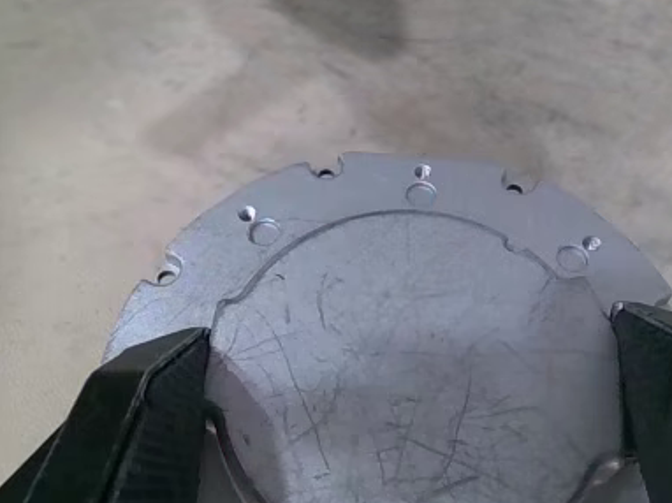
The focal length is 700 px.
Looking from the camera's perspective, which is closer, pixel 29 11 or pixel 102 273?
pixel 102 273

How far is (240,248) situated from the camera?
0.367ft

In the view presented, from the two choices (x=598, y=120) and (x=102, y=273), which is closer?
(x=102, y=273)

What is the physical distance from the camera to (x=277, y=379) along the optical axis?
0.098 m

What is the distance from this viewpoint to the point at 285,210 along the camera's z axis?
0.116 meters

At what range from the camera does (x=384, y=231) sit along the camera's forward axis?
0.110 meters

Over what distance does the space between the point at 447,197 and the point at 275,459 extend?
0.169ft

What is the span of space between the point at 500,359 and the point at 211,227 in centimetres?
5.1

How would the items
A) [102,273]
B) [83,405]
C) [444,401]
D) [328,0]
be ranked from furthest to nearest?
1. [328,0]
2. [102,273]
3. [444,401]
4. [83,405]

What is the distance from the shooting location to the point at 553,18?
20.5 centimetres

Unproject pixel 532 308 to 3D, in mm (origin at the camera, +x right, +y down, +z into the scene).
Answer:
(29, 9, 103)

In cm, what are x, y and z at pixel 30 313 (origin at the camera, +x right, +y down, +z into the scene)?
(-6.4, 1.3, 14.6)

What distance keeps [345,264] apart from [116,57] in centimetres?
11.5

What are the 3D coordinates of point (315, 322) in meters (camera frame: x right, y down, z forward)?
(-0.003, 0.011, 0.102)

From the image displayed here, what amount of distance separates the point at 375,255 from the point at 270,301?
18 mm

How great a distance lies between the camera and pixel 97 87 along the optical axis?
0.601ft

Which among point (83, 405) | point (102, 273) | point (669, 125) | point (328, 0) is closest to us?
point (83, 405)

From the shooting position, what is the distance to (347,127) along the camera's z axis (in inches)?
7.03

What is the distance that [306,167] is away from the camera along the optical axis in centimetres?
12.1

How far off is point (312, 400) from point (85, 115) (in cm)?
11.5

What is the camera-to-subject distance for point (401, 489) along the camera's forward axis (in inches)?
3.53
